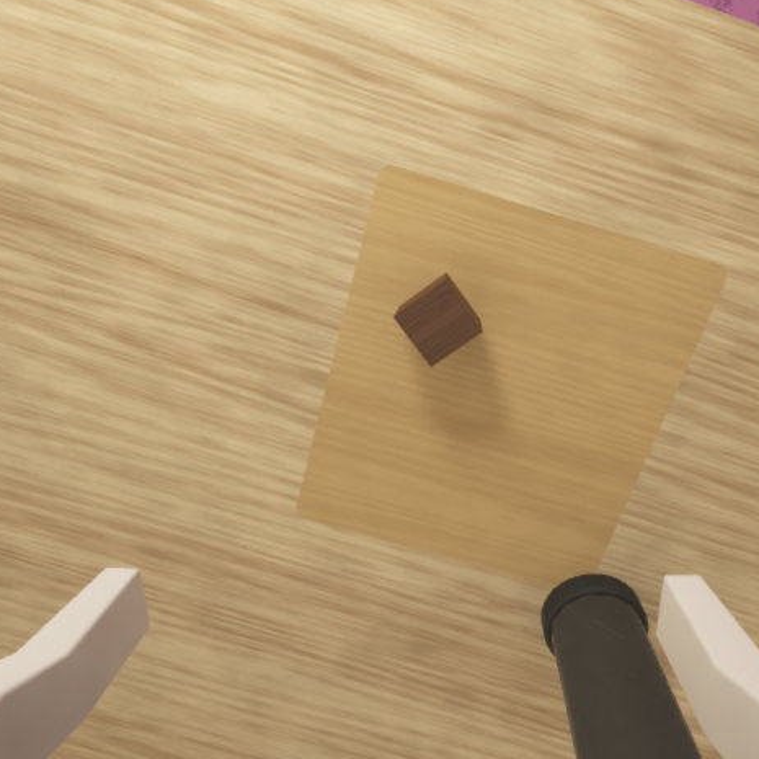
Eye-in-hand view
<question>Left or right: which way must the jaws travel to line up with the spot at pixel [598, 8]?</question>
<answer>right</answer>
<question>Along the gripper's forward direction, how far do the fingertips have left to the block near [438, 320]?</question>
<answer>roughly 27.8 centimeters</answer>
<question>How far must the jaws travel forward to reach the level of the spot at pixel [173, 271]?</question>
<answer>roughly 32.6 centimeters</answer>
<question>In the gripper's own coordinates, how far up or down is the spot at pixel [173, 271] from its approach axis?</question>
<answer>up: 2.6 centimeters</answer>
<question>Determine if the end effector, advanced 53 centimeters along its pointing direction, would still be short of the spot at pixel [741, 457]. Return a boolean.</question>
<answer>false</answer>
